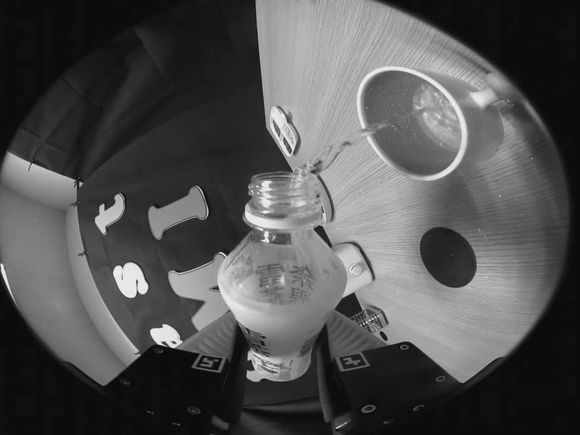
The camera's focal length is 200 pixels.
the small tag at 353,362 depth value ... 6 cm
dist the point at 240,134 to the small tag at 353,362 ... 100 cm
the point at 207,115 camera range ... 88 cm
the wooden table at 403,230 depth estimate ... 32 cm
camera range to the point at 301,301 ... 7 cm
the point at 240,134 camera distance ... 86 cm
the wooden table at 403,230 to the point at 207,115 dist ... 109 cm
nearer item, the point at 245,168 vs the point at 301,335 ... The point at 301,335
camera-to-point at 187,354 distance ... 6 cm
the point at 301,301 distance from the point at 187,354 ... 6 cm
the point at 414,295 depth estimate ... 35 cm
